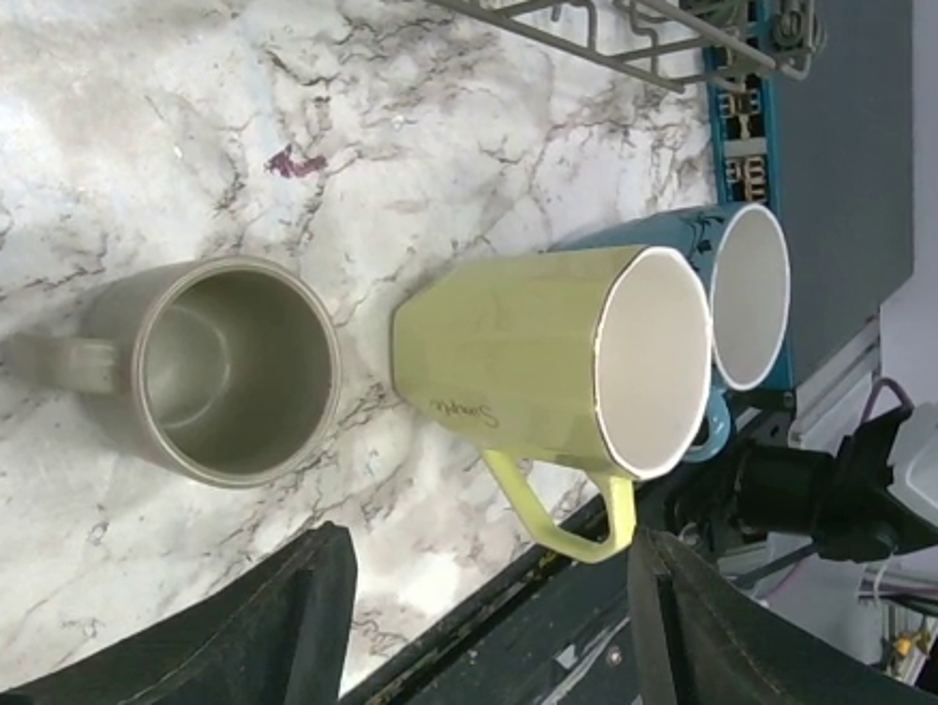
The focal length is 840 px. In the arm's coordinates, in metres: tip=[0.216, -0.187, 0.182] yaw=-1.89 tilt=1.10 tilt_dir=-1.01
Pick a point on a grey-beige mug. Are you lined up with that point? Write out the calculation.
Grey-beige mug: pixel (204, 363)
Spot straight below the gripper: (73, 465)
Gap right in the image ≈ 0.039 m
Gap up in the image ≈ 0.031 m
Image right, in the arm's axes = (cos(yaw), sin(yaw)) = (cos(-1.89), sin(-1.89)) = (-0.314, -0.949)
Image up, in the arm's axes = (-sin(yaw), cos(yaw)) = (0.949, -0.314)
Move = gap right × image right + gap up × image up = 0.039 × (-0.314, -0.949) + 0.031 × (0.949, -0.314) = (0.017, -0.047) m
New position = tip + move = (0.216, -0.187) + (0.017, -0.047) = (0.233, -0.234) m
Length of the move = √(0.017² + (-0.047)²) = 0.050 m
Lined up (within 0.02 m)? 0.050 ≥ 0.02, so no
